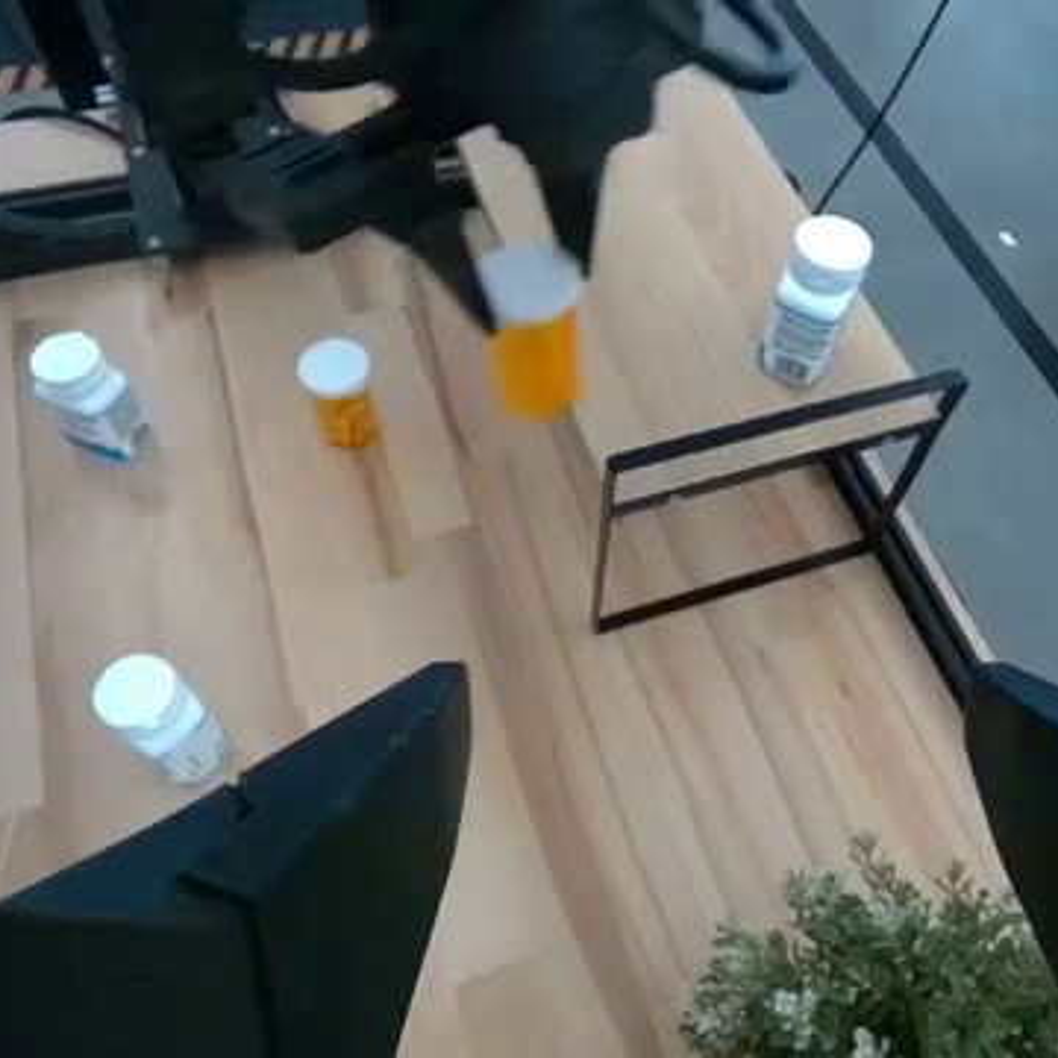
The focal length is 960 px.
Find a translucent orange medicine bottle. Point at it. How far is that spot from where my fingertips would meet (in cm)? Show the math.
Where the fingertips would meet: at (731, 697), depth ≈ 10.9 cm
Translucent orange medicine bottle: at (533, 277), depth ≈ 39.3 cm
Forward = object depth − fingertip depth = 39.3 − 10.9 = 28.4 cm
Right of the fingertips ≈ -5.4 cm
Down from the fingertips ≈ -12.4 cm
Distance = √(forward² + right² + down²) = √(28.4² + (-5.4)² + (-12.4)²) = 31.5 cm
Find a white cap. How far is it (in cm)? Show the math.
Position in the image: (833, 248)
Edge pixels: (824, 293), (838, 217)
Apparent span = √((838 − 824)² + (293 − 217)²) = 77 px
Real span ≈ 4.1 cm
Distance = focal length × real span / apparent span = 960 × 4.1 / 77 = 51.1 cm
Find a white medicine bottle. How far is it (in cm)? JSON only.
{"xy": [148, 703], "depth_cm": 47.1}
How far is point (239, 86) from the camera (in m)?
0.641
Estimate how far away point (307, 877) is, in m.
0.066
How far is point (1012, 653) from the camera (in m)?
1.589
